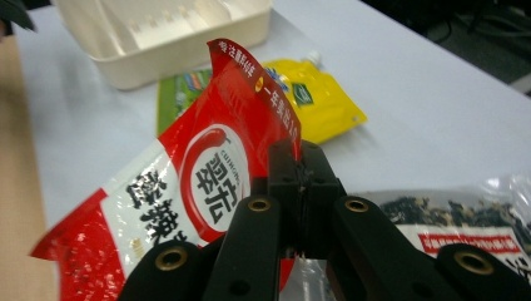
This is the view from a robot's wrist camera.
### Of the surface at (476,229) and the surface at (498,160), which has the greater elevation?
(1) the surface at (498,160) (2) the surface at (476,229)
(2) the surface at (476,229)

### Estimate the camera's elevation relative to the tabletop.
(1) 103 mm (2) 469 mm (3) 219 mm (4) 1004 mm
(3) 219 mm

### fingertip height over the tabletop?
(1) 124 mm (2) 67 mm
(1) 124 mm

